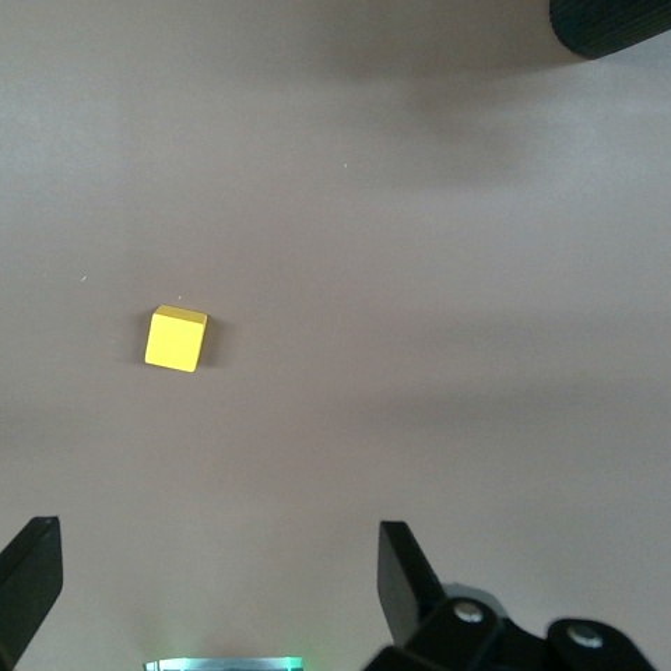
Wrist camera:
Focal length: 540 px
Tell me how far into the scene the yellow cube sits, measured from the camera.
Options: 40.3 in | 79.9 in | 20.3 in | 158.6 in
20.3 in
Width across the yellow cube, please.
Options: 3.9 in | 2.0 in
2.0 in
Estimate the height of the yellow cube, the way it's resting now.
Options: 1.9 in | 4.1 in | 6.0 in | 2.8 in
1.9 in
